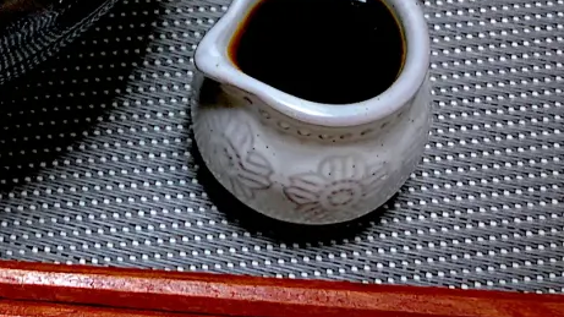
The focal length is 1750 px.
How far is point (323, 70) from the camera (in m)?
0.32
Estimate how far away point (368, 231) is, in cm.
33.4
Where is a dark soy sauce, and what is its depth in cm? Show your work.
Location: (322, 42)
Endpoints: (236, 34), (403, 49)
Size in pixels = √((403 − 236)² + (49 − 34)²) = 168 px
Actual size ≈ 3.1 cm
Depth = focal length × actual size / size in pixels = 1750 × 3.1 / 168 = 32.3 cm
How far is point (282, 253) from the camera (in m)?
0.33
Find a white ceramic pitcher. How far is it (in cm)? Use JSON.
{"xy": [311, 132], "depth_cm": 31.0}
